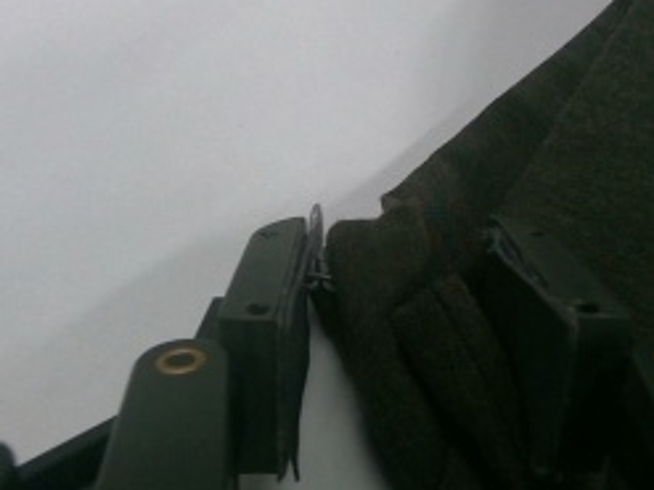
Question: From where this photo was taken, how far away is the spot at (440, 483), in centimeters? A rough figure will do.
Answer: The camera is 8 cm from the spot at (440, 483).

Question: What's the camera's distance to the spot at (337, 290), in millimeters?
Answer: Around 96 mm.

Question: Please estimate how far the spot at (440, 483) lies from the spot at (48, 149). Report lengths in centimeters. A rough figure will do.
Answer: It comes to 10 cm.

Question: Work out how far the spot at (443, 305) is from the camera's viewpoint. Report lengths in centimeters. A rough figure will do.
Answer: I'd say 9 cm.

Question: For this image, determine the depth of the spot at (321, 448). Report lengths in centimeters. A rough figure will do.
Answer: 10 cm.

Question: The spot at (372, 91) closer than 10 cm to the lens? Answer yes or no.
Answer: No.

